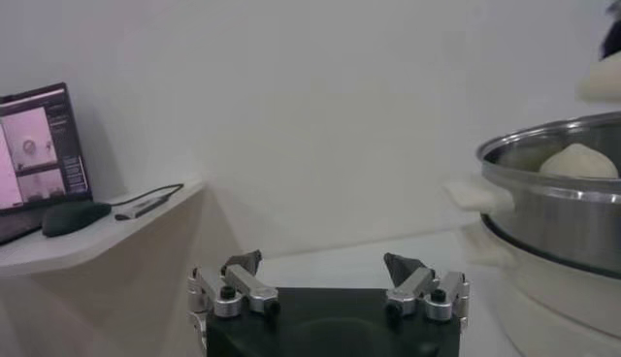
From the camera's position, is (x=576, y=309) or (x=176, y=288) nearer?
(x=576, y=309)

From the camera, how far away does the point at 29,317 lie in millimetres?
869

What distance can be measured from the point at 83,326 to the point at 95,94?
0.608 m

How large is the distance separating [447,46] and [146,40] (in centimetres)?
60.9

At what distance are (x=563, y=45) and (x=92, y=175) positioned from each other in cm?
100.7

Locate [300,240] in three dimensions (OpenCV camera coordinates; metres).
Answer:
(-0.022, 0.123, 0.699)

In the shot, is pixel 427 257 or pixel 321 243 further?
pixel 321 243

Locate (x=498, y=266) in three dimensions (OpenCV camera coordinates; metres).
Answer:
(0.180, 0.079, 0.304)

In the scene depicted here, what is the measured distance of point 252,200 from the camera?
2.297ft

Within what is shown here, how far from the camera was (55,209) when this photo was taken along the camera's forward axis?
50.8 centimetres

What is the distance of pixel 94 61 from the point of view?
0.697 meters

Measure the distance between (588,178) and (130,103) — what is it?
2.566 feet

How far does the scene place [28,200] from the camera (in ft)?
2.342

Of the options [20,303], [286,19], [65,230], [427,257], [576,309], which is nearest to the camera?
[576,309]

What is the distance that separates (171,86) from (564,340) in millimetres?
740

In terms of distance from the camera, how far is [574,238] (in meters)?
0.237

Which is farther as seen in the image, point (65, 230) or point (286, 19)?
point (286, 19)

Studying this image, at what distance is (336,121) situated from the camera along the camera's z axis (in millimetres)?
643

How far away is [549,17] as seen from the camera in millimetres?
560

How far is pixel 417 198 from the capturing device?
646mm

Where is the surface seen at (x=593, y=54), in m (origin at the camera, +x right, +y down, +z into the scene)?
(0.500, -0.228, 0.561)

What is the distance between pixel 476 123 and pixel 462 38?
0.521ft

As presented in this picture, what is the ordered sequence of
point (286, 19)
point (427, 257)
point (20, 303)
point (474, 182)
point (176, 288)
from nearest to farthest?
point (474, 182)
point (427, 257)
point (286, 19)
point (176, 288)
point (20, 303)
